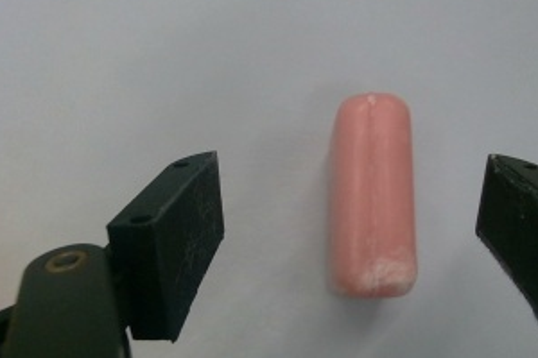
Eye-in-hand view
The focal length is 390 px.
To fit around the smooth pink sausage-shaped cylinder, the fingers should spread 3 centimeters.
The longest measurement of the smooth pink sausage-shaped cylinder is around 8 centimeters.
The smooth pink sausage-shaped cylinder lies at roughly 13 centimeters from the camera.
